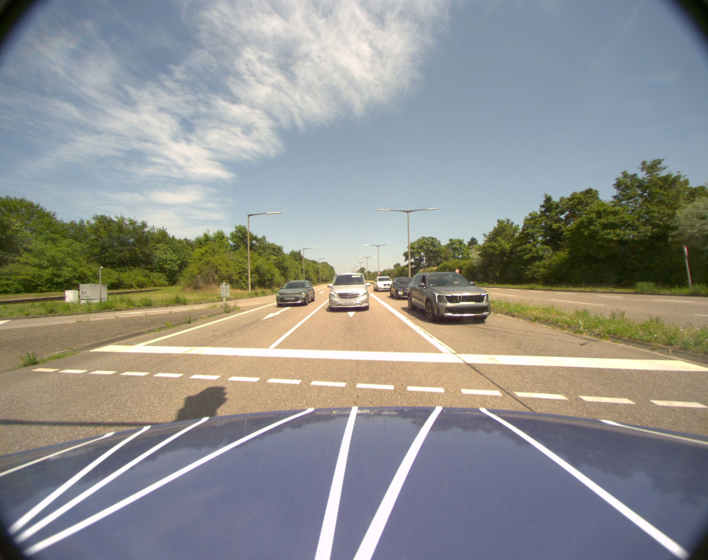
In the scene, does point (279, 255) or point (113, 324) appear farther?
point (279, 255)

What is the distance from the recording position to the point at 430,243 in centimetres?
7102

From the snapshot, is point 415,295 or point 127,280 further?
point 127,280

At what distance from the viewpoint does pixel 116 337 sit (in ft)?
25.0

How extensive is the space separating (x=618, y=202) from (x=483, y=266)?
16548 mm

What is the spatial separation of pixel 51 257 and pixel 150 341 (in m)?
40.0

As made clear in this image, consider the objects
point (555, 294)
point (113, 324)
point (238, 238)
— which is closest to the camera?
point (113, 324)

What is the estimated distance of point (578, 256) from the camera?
2513 centimetres

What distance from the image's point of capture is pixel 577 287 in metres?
21.5

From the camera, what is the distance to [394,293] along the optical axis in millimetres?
17948

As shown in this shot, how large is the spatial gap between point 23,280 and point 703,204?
6179 centimetres

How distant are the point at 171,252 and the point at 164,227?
25.3ft

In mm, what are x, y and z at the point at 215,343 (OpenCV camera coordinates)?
(-3885, 1669, 6894)

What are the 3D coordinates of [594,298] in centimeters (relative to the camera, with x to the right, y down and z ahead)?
(1430, 93, 1486)

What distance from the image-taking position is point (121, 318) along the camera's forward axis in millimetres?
12232

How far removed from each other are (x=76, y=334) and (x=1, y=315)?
10.8 metres

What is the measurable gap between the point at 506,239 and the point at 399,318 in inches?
1174

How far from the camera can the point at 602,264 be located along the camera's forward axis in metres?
21.5

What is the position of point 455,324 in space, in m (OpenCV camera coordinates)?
(3.39, 1.40, 8.43)

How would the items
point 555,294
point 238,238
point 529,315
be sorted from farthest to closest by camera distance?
point 238,238 → point 555,294 → point 529,315

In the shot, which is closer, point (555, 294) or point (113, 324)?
point (113, 324)

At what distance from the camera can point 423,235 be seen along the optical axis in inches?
2952

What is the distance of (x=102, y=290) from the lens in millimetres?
18338
